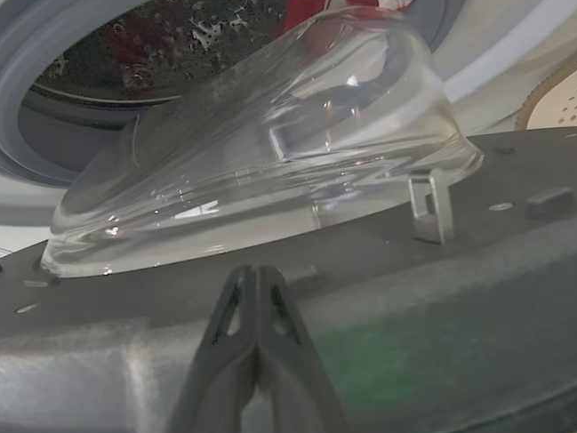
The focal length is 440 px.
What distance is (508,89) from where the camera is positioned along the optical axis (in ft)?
1.334

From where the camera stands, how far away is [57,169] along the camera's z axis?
0.829ft

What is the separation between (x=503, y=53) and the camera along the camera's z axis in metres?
0.346

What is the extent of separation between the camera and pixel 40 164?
245 millimetres
